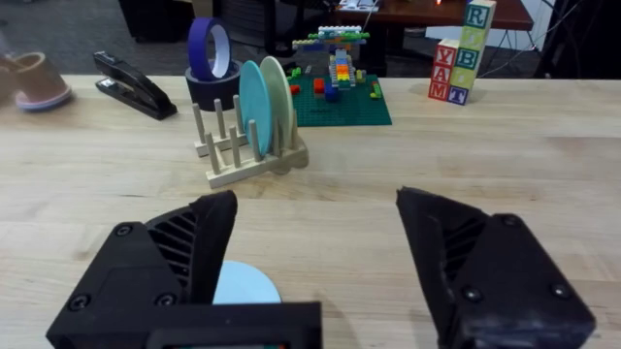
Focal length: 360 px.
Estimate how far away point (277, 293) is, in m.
0.305
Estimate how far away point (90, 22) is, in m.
3.583
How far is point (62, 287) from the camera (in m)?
0.322
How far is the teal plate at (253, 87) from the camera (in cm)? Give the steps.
Real span ≈ 11.0 cm
Opposite edges: (249, 61), (262, 155)
Span in the image = √((262 − 249)² + (155 − 61)²) = 95 px
Distance from the camera = focal length × real span ÷ span in the image = 360 × 11.0 ÷ 95 = 41.7 cm
